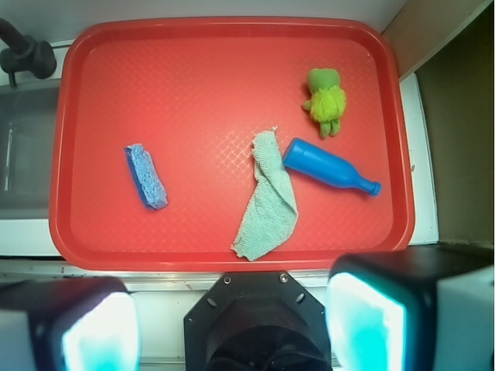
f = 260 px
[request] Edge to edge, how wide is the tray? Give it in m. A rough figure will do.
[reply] That'd be about 0.40m.
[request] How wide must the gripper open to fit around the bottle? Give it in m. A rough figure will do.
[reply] 0.03m, roughly.
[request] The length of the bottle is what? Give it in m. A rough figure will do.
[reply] That's around 0.11m.
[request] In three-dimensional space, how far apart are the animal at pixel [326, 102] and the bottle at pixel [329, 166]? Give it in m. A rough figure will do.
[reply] ~0.07m
